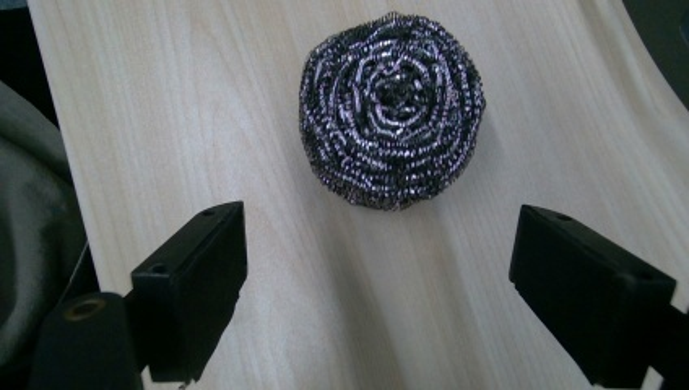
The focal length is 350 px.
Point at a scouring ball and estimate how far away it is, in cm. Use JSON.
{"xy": [390, 109], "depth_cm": 10.1}
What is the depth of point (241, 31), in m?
0.148
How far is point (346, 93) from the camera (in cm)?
10.3
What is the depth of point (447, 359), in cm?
13.2
